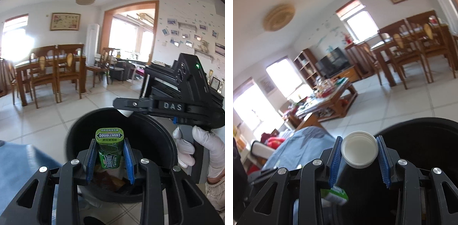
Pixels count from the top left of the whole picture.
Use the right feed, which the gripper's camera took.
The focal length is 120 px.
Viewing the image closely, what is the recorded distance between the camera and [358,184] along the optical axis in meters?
0.250

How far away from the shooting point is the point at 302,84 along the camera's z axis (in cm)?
480.9

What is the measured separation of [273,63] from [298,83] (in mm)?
1442

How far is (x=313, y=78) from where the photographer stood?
187.04 inches

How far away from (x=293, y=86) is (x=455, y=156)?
16.555 ft

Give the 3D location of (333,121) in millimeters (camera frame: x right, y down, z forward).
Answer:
(-250, 193, 2468)

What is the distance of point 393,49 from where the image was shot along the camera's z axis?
1.740m

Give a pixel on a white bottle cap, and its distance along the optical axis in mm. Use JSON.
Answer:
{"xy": [359, 149], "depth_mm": 111}

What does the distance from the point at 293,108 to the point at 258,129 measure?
1.469 meters

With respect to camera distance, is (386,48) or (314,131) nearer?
(314,131)

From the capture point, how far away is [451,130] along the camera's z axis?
0.155 meters

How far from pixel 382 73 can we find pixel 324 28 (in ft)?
8.880

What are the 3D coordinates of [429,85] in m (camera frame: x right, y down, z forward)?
(1.311, -0.437, 1.493)

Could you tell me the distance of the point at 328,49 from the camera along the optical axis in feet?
13.219

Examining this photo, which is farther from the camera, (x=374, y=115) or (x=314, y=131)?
(x=374, y=115)

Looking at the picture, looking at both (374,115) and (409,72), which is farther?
(409,72)

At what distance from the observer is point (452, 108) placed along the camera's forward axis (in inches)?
37.11

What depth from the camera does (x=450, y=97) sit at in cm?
105.3
